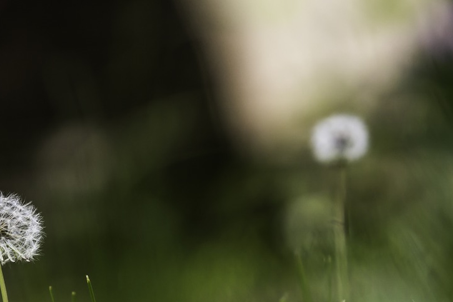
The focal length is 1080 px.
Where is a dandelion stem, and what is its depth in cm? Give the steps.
Pixel: (339, 232)
Opposite edges: (339, 164), (341, 301)
Size in the image = sqrt((341 - 339)^2 + (301 - 164)^2) = 137 px
Actual size: about 9.4 cm
Distance from the camera = focal length * actual size / size in the image = 1080 * 9.4 / 137 = 74.1 cm
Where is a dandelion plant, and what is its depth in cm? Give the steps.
Pixel: (339, 153)
Opposite edges: (339, 115), (341, 301)
Size in the image = sqrt((341 - 339)^2 + (301 - 115)^2) = 186 px
Actual size: about 14.0 cm
Distance from the camera = focal length * actual size / size in the image = 1080 * 14.0 / 186 = 81.3 cm
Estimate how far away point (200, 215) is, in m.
1.052
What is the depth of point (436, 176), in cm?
59.9
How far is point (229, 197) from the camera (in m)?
1.056
